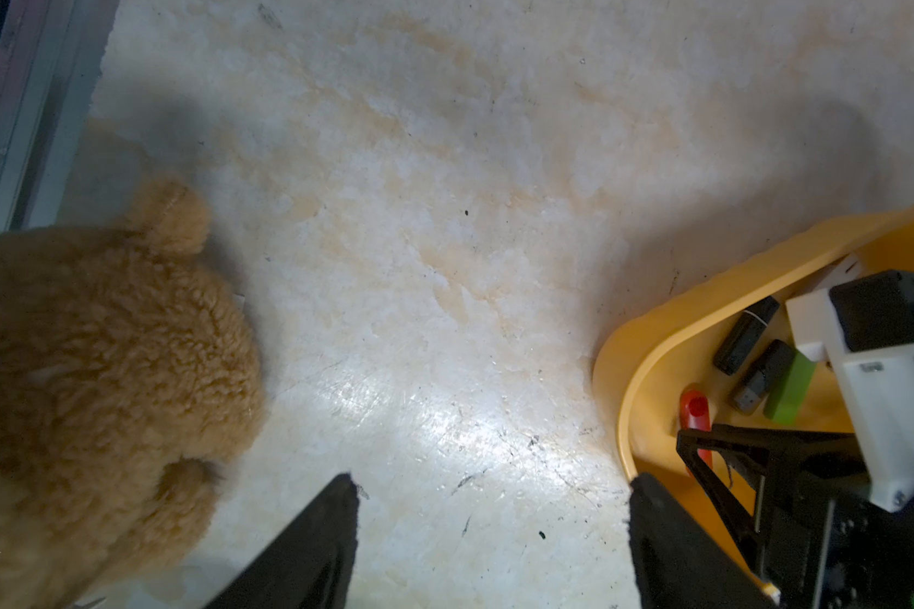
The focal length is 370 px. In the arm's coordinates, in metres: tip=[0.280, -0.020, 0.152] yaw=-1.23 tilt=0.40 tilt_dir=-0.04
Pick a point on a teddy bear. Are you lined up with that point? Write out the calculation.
Teddy bear: at (107, 352)
Where the gripper would land: (469, 345)
Error right in the picture ≈ -0.139 m
Error up in the picture ≈ 0.023 m
Picture right, in the arm's axes = (cos(yaw), sin(yaw)) = (cos(-1.23), sin(-1.23)) = (0.334, -0.942)
Picture up, in the arm's axes = (-sin(yaw), cos(yaw)) = (0.942, 0.334)
Move = error right × picture right + error up × picture up = -0.139 × (0.334, -0.942) + 0.023 × (0.942, 0.334) = (-0.025, 0.139) m
Target = tip + move = (0.280, -0.020) + (-0.025, 0.139) = (0.255, 0.119) m
Distance to move = √((-0.025)² + 0.139²) = 0.141 m
Lined up (within 0.02 m)? 0.141 ≥ 0.02, so no
